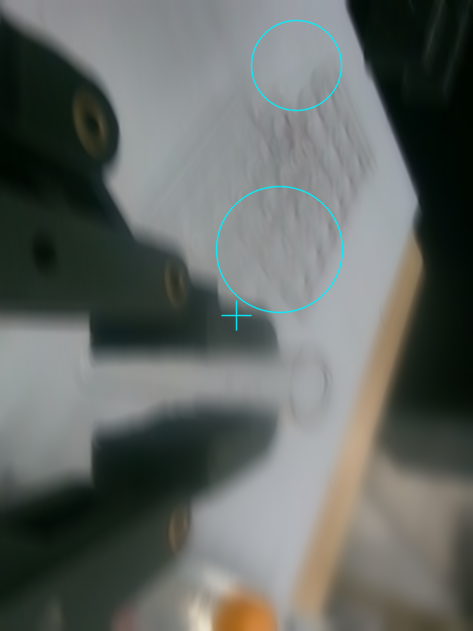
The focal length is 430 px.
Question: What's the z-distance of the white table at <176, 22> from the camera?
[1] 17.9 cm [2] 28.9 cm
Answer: 2

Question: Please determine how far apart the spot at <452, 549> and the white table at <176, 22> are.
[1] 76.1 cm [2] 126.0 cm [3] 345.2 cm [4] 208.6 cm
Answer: 3

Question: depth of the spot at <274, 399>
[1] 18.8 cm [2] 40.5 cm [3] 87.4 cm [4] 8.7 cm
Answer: 4

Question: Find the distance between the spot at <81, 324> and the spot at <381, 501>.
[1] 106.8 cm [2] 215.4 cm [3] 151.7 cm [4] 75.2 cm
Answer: 2

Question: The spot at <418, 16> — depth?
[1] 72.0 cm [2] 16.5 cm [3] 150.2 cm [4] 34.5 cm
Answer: 2

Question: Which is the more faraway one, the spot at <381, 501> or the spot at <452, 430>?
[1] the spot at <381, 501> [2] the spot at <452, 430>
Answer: 1

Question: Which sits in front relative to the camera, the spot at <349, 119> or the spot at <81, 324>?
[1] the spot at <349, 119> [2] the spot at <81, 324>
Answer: 2

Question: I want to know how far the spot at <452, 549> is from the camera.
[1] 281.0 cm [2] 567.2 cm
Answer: 1

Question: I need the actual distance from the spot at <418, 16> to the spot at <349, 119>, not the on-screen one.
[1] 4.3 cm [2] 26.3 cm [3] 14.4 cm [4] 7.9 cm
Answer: 3

